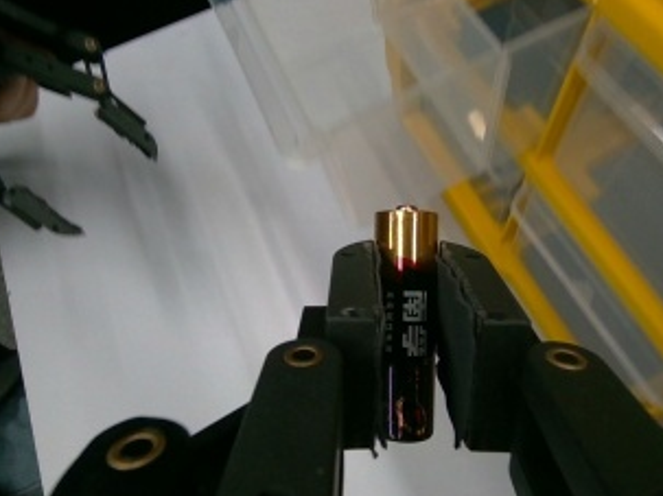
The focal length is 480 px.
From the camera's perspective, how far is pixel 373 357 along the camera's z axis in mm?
73

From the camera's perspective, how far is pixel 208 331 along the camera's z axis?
33.9 cm

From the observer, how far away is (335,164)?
174 millimetres

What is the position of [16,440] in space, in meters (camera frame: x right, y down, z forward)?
(-0.257, 0.157, 0.403)

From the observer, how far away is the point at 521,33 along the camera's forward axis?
250mm

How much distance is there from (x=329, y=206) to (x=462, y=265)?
10.91 inches

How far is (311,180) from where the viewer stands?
376 millimetres

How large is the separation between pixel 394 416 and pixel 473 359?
3.1 cm

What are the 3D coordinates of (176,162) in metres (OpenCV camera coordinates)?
(-0.128, -0.071, 0.402)

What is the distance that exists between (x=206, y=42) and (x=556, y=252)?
0.378 metres

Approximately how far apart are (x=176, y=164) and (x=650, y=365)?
0.357 m

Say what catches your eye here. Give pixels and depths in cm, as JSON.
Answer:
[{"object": "single black battery", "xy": [405, 333], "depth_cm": 9.5}]

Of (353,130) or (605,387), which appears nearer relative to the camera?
(605,387)

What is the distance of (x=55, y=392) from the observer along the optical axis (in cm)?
33.7

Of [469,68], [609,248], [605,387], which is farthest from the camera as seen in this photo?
[609,248]

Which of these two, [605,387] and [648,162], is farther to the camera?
[648,162]

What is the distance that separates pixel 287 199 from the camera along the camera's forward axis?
0.372 meters

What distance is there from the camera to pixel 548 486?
0.203 feet
